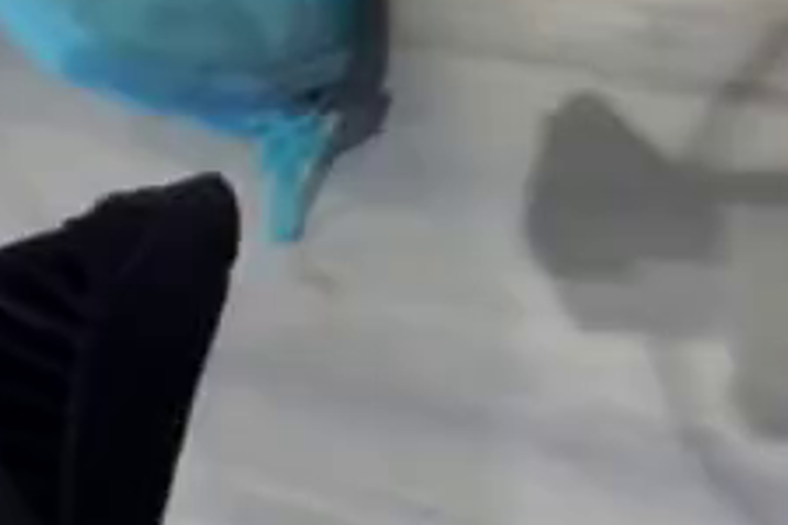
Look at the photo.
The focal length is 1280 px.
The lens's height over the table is 35.0 cm.
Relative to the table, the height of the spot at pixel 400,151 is 0.0 cm.
